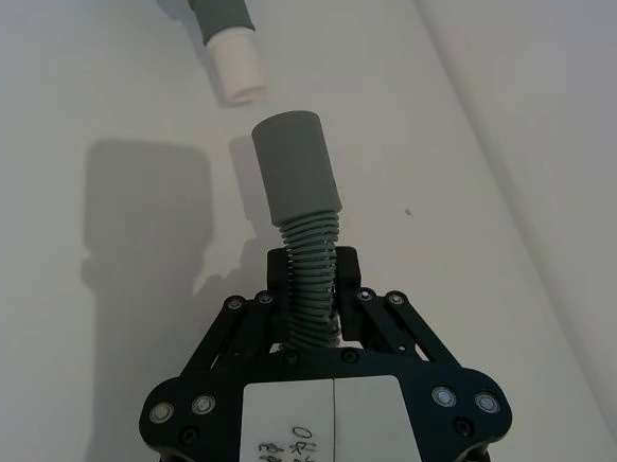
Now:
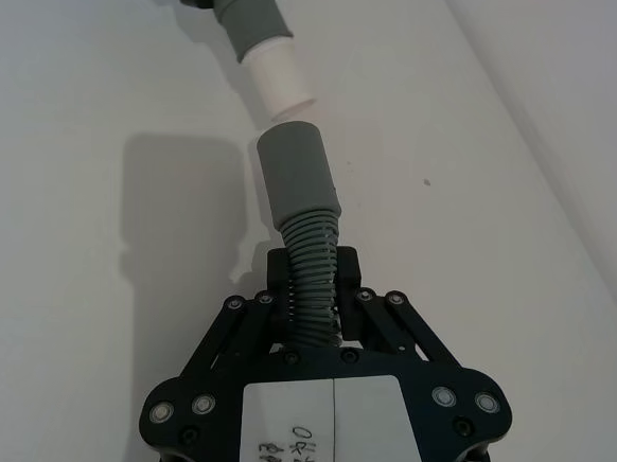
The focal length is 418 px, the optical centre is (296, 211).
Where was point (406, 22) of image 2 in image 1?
[400, 61]
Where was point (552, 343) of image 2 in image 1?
[510, 372]
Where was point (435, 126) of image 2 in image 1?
[419, 160]
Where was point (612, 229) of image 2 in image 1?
[570, 271]
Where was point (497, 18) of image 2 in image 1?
[482, 67]
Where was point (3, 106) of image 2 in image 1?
[32, 102]
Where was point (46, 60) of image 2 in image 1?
[73, 63]
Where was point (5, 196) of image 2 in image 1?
[28, 186]
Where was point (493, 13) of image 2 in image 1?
[479, 62]
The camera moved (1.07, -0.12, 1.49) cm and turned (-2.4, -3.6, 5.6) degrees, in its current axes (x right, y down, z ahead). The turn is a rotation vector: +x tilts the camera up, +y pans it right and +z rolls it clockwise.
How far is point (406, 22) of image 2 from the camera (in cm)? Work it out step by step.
In image 1: (400, 61)
Lens distortion: small
Without the rotation = (400, 61) rotated by (2.4, 3.6, -5.6) degrees = (414, 27)
Disparity in x = 414 − 406 = 8 px, too small to triangulate
Depth ≈ 38.1 cm
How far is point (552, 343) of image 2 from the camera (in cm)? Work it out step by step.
In image 1: (510, 372)
Lens distortion: small
Without the rotation = (510, 372) rotated by (2.4, 3.6, -5.6) degrees = (555, 334)
Disparity in y = 334 − 343 = -9 px, too small to triangulate
Depth ≈ 27.1 cm
